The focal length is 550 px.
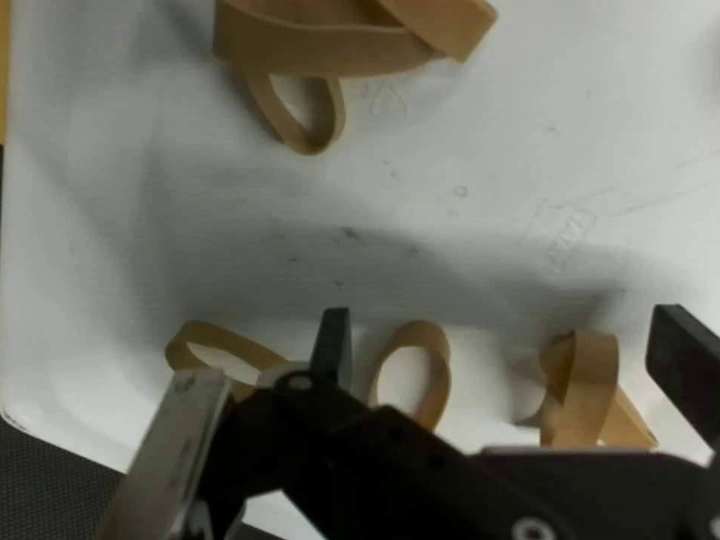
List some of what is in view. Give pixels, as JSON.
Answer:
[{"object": "folded brown band", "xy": [583, 394]}, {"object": "brown looped band", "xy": [442, 376]}]

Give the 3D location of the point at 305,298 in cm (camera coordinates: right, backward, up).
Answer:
(-1.8, -19.1, -1.0)

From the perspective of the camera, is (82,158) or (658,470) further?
(82,158)

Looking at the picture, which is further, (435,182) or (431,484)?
(435,182)

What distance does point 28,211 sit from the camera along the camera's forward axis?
7.59 inches

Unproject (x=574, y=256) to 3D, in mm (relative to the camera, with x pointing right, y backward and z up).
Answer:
(65, -162, 4)

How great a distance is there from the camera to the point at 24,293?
21.1 cm

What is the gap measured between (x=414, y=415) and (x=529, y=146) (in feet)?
0.35

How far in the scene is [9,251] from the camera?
0.20 meters

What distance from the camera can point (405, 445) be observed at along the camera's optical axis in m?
0.09

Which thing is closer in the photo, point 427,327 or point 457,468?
point 457,468

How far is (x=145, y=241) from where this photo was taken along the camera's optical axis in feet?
0.63

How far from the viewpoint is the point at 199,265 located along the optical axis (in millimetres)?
193

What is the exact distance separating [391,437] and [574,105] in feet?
0.34

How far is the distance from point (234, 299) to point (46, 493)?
0.16m

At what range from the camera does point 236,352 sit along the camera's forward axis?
0.20 meters

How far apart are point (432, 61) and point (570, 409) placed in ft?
0.36

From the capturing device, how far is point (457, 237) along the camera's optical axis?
0.17 m
